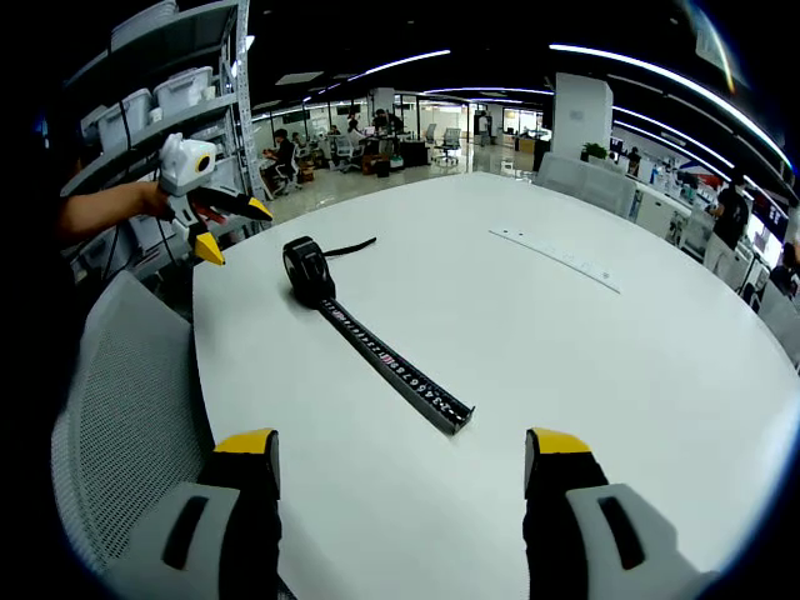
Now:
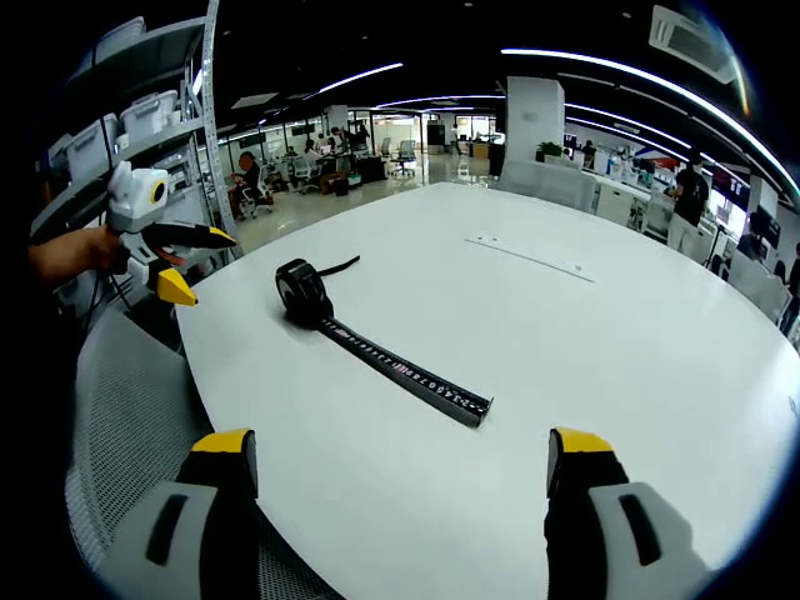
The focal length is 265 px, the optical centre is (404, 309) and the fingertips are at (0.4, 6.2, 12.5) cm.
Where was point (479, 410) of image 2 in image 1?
[457, 417]
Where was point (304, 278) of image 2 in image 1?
[306, 256]
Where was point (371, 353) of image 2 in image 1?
[362, 339]
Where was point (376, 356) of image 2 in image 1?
[366, 343]
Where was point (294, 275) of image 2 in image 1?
[298, 253]
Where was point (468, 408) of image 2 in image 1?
[446, 413]
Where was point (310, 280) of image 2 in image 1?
[312, 259]
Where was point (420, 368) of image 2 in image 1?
[406, 361]
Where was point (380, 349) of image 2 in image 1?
[371, 336]
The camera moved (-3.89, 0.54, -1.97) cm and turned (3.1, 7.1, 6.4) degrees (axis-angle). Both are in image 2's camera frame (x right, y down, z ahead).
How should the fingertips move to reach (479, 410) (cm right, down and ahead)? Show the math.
In image 1: (457, 417)
Lens distortion: small
Without the rotation = (457, 417) rotated by (-3.1, -7.1, -6.4) degrees = (437, 427)
Parallax in x = 437 − 479 = -42 px
Pixels from centre = 437 − 404 = 33 px
Depth = (focal length × move right − pixels from centre × move ahead) / parallax = (265 × (-3.89) − 33 × (-1.97)) / (-42) = (-1030.85 − (-65.01)) / (-42) = -965.84 / (-42) = 23.0 cm
Right of the camera ≈ 7.1 cm
Down from the camera ≈ 9.6 cm
From the fingertips = (right, down, depth) − fingertips = (7.1, 9.6, 23.0) − (0.4, 6.2, 12.5) = (6.7, 3.4, 10.5) cm
Between the fingers? no
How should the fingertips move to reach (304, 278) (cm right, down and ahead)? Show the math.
In image 1: (306, 256)
Lens distortion: small
Without the rotation = (306, 256) rotated by (-3.1, -7.1, -6.4) degrees = (263, 282)
Parallax in x = 263 − 304 = -41 px
Pixels from centre = 263 − 404 = -141 px
Depth = (focal length × move right − pixels from centre × move ahead) / parallax = (265 × (-3.89) − (-141) × (-1.97)) / (-41) = (-1030.85 − 277.77) / (-41) = -1308.62 / (-41) = 31.9 cm
Right of the camera ≈ -12.8 cm
Down from the camera ≈ -4.0 cm
From the fingertips = (right, down, depth) − fingertips = (-12.8, -4.0, 31.9) − (0.4, 6.2, 12.5) = (-13.2, -10.2, 19.4) cm
Between the fingers? no
